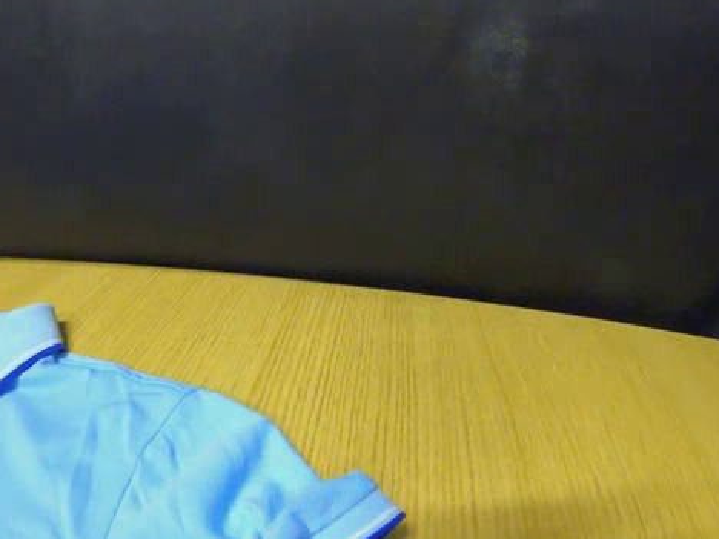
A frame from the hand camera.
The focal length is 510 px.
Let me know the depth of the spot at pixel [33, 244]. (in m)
around 0.332 metres
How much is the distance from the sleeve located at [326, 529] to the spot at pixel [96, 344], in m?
around 0.183 metres
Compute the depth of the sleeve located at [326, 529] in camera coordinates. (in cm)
around 13.4 centimetres
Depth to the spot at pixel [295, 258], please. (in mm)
around 334 millimetres
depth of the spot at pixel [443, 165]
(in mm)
around 299 millimetres
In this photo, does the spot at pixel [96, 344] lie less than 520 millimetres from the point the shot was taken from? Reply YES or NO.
YES
